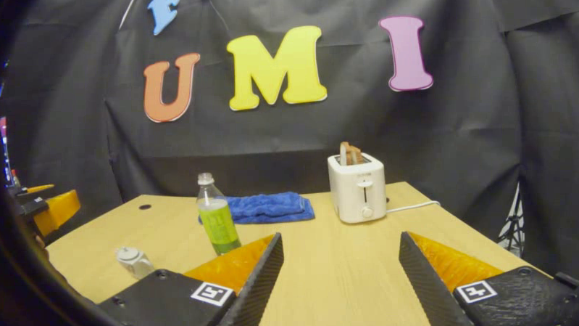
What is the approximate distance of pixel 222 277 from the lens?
99 mm

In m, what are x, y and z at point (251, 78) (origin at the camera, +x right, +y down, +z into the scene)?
(-0.157, -0.353, 0.821)

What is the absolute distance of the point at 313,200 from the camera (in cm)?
78.1

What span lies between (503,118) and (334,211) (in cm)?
68.8

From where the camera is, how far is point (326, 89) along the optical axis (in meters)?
0.75

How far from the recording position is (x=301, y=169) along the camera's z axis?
82.9 cm

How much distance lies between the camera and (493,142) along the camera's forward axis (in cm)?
57.0

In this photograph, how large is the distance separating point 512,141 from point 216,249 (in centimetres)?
97.0

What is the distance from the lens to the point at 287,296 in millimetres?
332

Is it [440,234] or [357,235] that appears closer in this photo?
[440,234]

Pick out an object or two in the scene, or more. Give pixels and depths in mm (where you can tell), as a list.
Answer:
- bottle (217, 216): 407 mm
- toaster (356, 186): 530 mm
- teapot (135, 261)
- blue cloth (272, 207): 682 mm

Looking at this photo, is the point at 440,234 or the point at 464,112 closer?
the point at 440,234

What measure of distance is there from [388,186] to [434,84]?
0.44 meters

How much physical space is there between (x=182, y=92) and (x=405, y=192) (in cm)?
99.5

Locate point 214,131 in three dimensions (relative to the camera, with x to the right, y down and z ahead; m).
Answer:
(-0.308, -0.135, 0.899)

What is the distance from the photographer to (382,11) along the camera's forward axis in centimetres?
62.5

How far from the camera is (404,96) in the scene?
0.66 m

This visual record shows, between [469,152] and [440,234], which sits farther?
[469,152]
